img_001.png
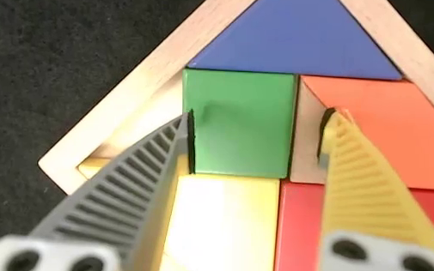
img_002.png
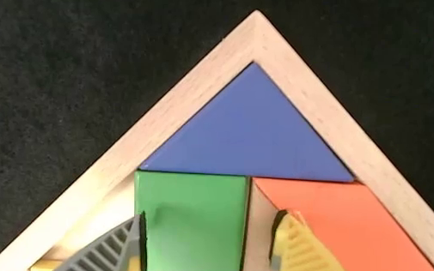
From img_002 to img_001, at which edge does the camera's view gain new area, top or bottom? bottom
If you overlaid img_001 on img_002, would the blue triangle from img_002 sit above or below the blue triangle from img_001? below
